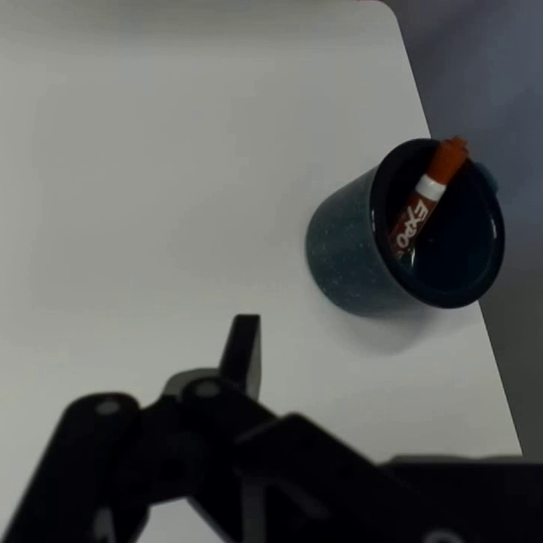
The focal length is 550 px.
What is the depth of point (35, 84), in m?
0.33
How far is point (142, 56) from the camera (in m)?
0.36
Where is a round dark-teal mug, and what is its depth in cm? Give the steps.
Position in the image: (351, 253)
Endpoints: (306, 236), (501, 217)
Size in the image = sqrt((501 - 306)**2 + (236 - 217)**2) = 196 px
Real size ~ 12.8 cm
Distance from the camera = focal length * real size / size in the image = 550 * 12.8 / 196 = 35.9 cm
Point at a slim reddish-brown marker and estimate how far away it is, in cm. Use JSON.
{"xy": [424, 200], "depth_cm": 33.9}
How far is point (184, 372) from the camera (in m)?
0.33
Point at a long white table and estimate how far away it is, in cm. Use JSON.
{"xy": [118, 189], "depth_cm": 33.9}
